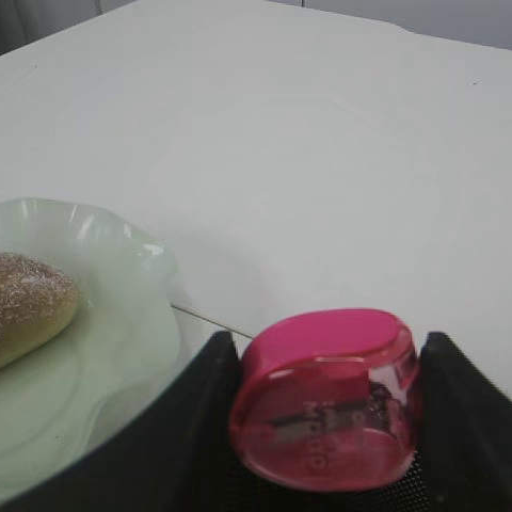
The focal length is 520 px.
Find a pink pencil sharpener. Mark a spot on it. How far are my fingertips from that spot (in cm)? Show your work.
Where the fingertips would meet: at (325, 345), depth ≈ 12.1 cm
Pink pencil sharpener: at (326, 396), depth ≈ 10.2 cm
Ahead = object depth - fingertip depth = 10.2 - 12.1 = -1.9 cm
Right of the fingertips ≈ 0.0 cm
Down from the fingertips ≈ 0.6 cm
Distance = √(ahead² + right² + down²) = √((-1.9)² + 0.0² + 0.6²) = 2.0 cm
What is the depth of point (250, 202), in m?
0.451
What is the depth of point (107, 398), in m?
0.240
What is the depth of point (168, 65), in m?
0.668
